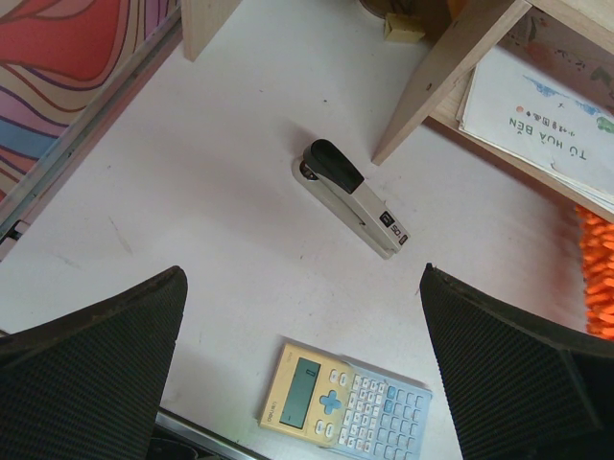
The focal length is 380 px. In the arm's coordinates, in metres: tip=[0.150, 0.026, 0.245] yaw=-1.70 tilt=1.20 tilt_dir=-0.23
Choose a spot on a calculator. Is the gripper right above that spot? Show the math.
Calculator: at (346, 407)
Where the gripper would land: (243, 318)
Gap right in the picture ≈ 0.099 m
Gap up in the picture ≈ -0.082 m
Picture right, in the arm's axes = (cos(yaw), sin(yaw)) = (cos(-1.70), sin(-1.70)) = (-0.129, -0.992)
Picture up, in the arm's axes = (-sin(yaw), cos(yaw)) = (0.992, -0.129)
Move = gap right · picture right + gap up · picture up = 0.099 · (-0.129, -0.992) + (-0.082) · (0.992, -0.129) = (-0.094, -0.088) m
Goal = tip + move = (0.150, 0.026) + (-0.094, -0.088) = (0.056, -0.062) m
Distance to move = √((-0.094)² + (-0.088)²) = 0.129 m
Lined up (within 0.02 m)? 0.129 ≥ 0.02, so no
